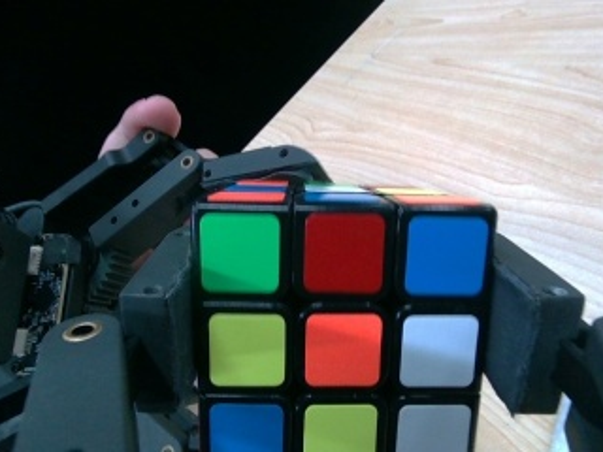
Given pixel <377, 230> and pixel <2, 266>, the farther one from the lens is pixel <2, 266>.
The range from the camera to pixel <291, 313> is 7.4 cm.
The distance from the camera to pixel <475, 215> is 7.3 cm.
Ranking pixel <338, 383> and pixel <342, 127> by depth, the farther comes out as pixel <342, 127>.
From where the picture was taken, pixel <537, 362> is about 6.7 cm away.
